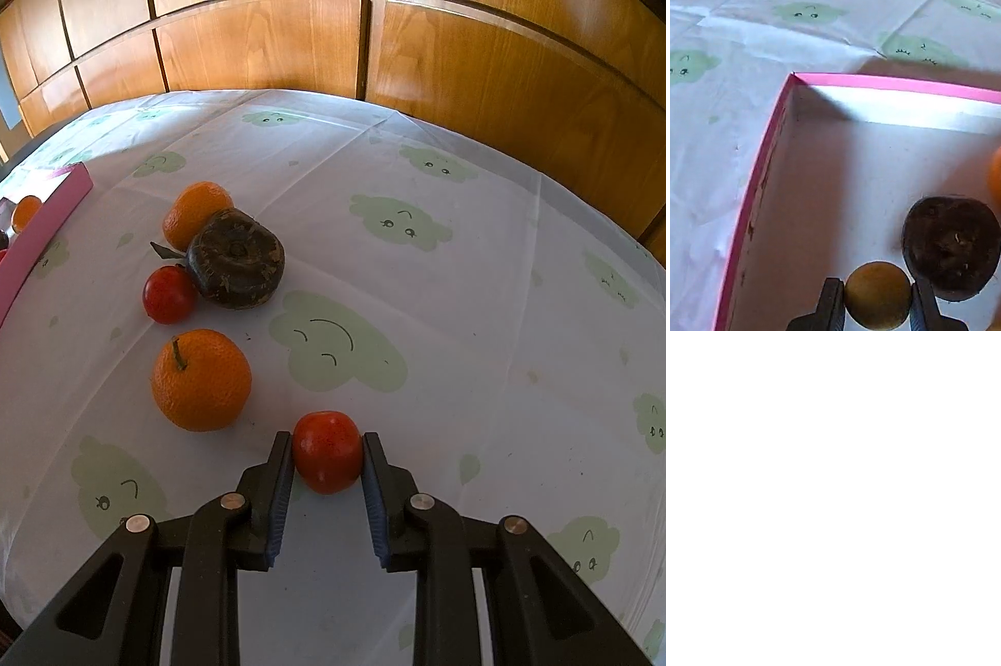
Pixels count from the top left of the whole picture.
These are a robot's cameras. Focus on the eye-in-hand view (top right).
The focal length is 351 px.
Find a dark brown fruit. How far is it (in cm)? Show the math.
Pixel: (952, 248)
Edges: (946, 300), (955, 197)
Span in pixels = √((955 - 946)² + (300 - 197)²) = 103 px
True span ≈ 4.3 cm
Distance from the camera = focal length × true span / span in pixels = 351 × 4.3 / 103 = 14.7 cm
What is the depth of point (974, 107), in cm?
19.1
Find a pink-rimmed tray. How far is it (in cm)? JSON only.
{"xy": [938, 87], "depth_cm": 18.7}
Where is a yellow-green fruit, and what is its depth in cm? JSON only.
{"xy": [878, 296], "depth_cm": 10.7}
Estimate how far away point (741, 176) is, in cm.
17.6
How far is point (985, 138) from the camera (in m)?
0.202
